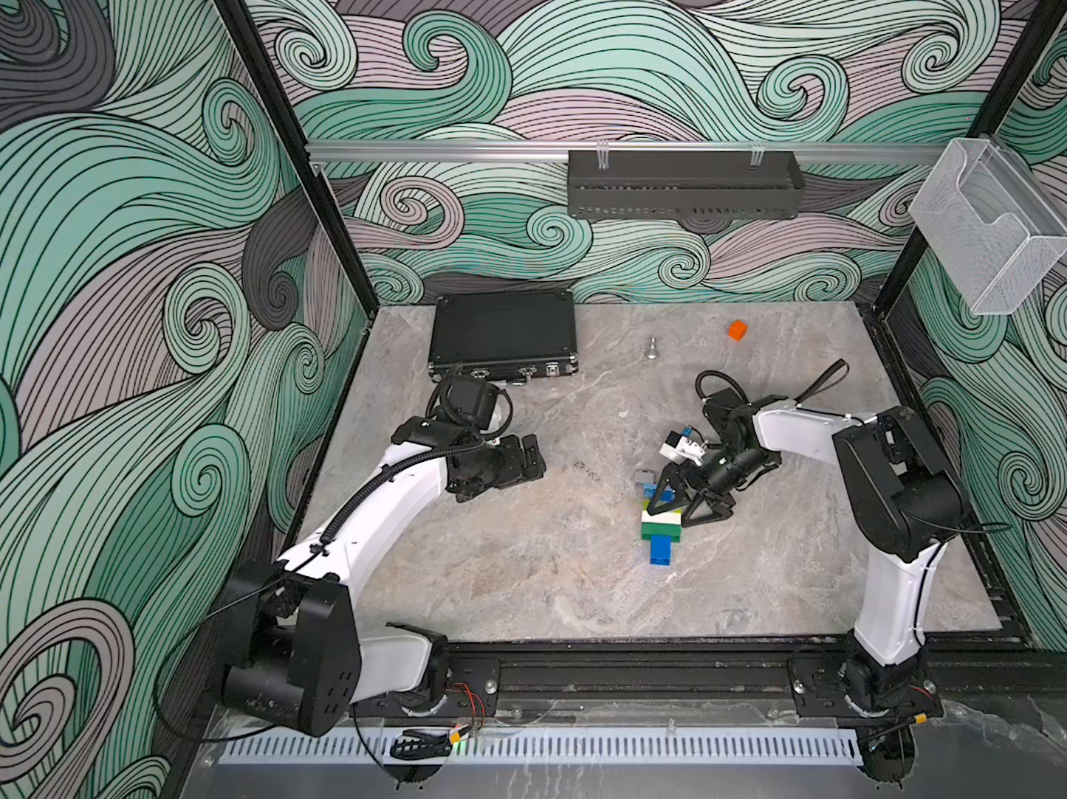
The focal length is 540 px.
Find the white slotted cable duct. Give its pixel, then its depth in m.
(811, 745), 0.711 m
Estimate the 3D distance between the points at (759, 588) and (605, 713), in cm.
29.2
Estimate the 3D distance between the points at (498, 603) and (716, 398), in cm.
46.5
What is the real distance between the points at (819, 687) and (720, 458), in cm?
33.3
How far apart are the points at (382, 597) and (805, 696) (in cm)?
63.6
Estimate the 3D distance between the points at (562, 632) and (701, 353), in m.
0.609
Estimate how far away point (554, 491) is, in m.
0.950
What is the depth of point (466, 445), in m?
0.611
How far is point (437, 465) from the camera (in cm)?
56.6
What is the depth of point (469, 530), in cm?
90.3
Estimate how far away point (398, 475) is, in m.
0.538
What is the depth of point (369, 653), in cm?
51.8
